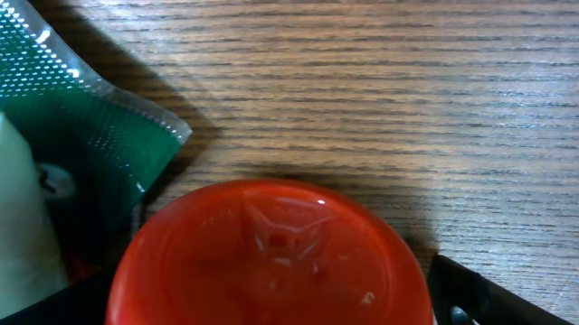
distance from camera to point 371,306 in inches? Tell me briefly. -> Point 371,306 has a depth from the camera of 2.5 inches.
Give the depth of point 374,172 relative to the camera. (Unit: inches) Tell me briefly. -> Point 374,172 has a depth from the camera of 3.4 inches.
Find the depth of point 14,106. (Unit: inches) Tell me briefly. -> The scene depth at point 14,106 is 2.9 inches.
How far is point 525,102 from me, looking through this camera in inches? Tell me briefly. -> Point 525,102 appears at a camera distance of 3.0 inches.
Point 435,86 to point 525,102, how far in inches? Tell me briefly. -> The distance from point 435,86 to point 525,102 is 1.0 inches.
